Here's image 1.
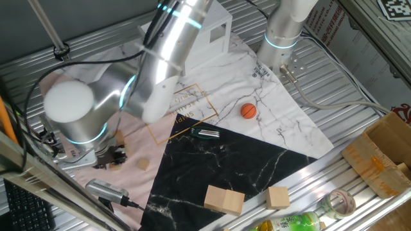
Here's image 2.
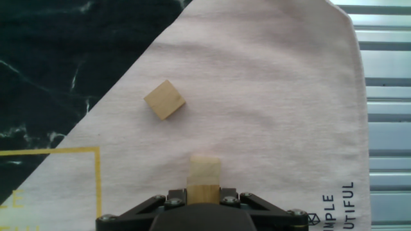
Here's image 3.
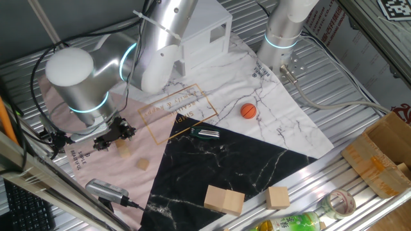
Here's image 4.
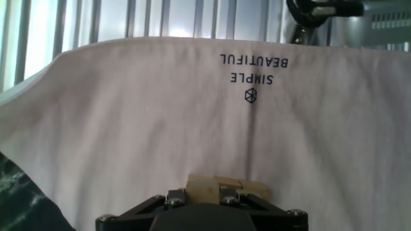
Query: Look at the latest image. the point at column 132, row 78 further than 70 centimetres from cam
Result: no
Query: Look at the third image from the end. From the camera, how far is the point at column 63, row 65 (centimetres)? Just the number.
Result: 30.7
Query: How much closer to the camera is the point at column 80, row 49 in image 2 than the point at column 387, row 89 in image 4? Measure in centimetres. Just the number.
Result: 5.2
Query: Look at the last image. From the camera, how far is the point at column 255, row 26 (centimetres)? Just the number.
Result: 35.4
